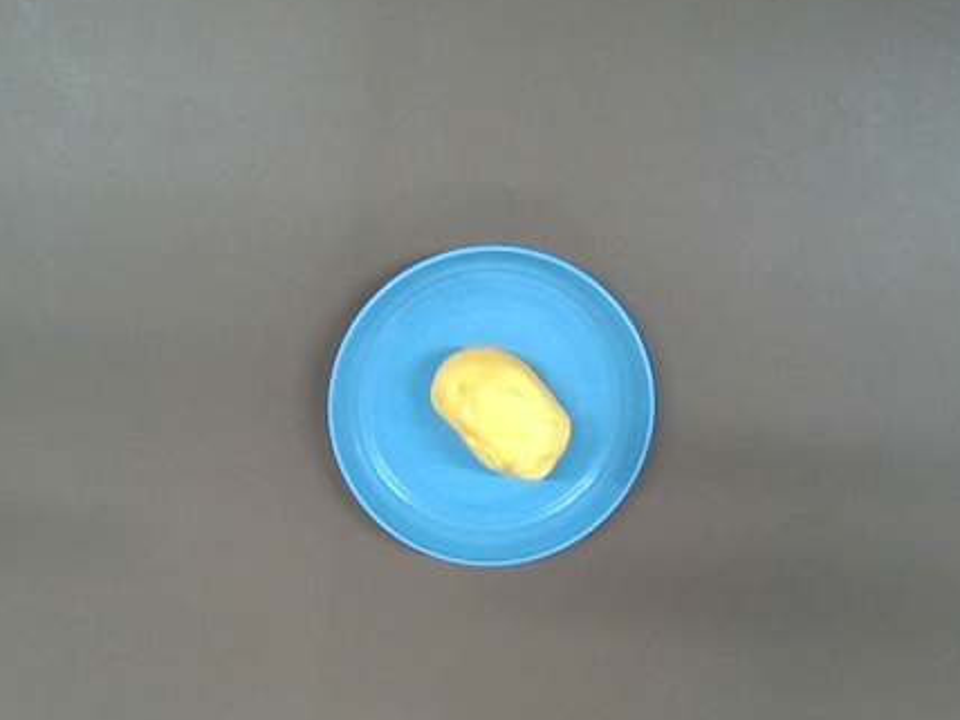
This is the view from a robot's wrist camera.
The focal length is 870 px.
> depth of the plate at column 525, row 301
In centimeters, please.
It's 52.7 centimeters away.
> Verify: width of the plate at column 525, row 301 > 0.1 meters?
yes
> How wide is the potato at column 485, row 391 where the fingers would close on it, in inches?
I'd put it at 2.1 inches.
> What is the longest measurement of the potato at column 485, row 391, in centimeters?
That's around 8.7 centimeters.
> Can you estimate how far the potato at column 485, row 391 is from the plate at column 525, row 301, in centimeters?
Estimated: 6.9 centimeters.
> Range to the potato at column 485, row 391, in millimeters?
That's 498 millimeters.
